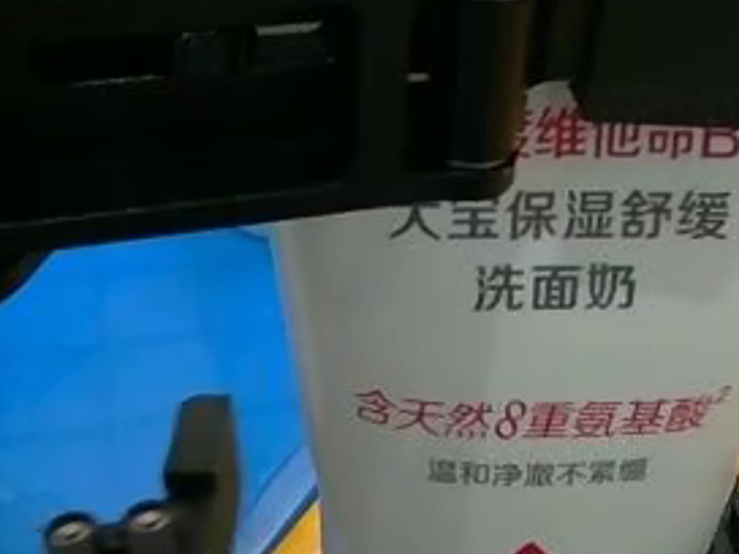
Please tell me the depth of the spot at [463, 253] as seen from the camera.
3.5 inches

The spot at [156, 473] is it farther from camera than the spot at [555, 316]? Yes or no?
Yes

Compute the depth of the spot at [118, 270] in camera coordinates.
14.9 inches

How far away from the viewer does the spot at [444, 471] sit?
4.7 inches

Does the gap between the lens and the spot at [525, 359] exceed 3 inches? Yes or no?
Yes

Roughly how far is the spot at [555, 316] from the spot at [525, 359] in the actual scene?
0.3 inches

